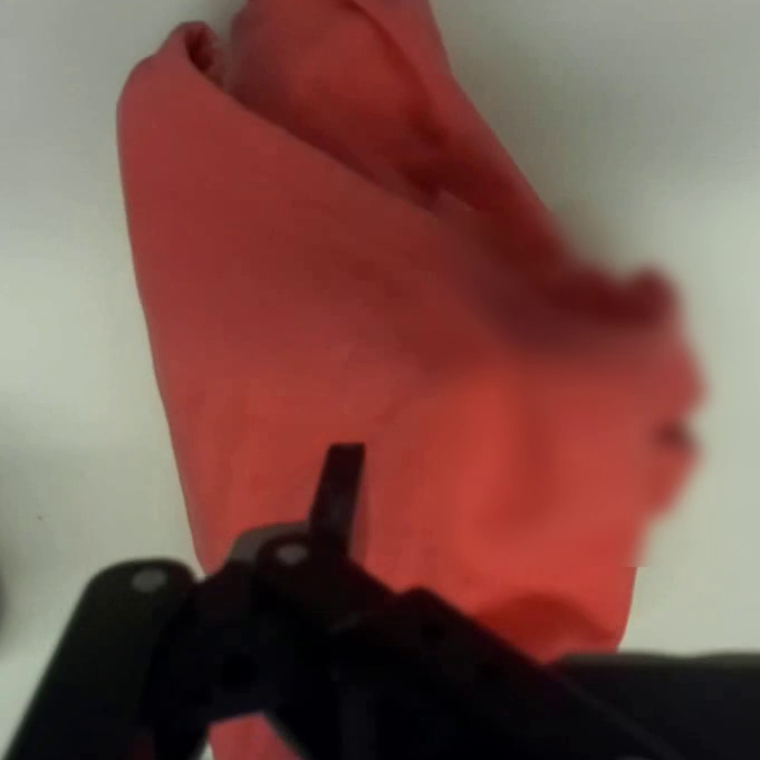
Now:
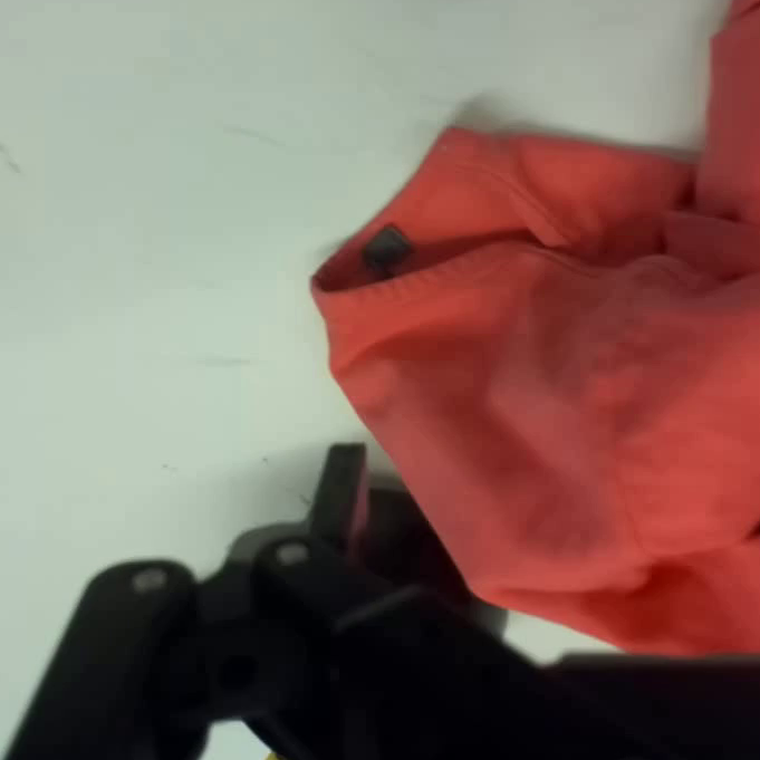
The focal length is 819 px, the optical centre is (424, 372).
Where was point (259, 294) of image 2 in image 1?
out of view
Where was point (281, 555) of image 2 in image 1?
on the gripper
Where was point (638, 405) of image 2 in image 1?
moved
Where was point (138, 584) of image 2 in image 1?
on the gripper
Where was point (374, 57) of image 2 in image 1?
out of view
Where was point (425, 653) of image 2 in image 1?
on the gripper
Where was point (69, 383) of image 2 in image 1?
out of view
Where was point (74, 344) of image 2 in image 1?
out of view
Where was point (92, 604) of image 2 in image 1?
on the gripper
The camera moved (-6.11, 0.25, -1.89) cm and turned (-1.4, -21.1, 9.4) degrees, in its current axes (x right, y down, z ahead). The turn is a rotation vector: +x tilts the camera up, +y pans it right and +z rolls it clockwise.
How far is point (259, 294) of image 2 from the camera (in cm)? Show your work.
In image 1: out of view, so can't triangulate
Estimated depth ≈ 35.7 cm
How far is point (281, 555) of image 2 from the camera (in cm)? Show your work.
In image 1: it moves with the camera, so can't triangulate
Estimated depth ≈ 11.4 cm
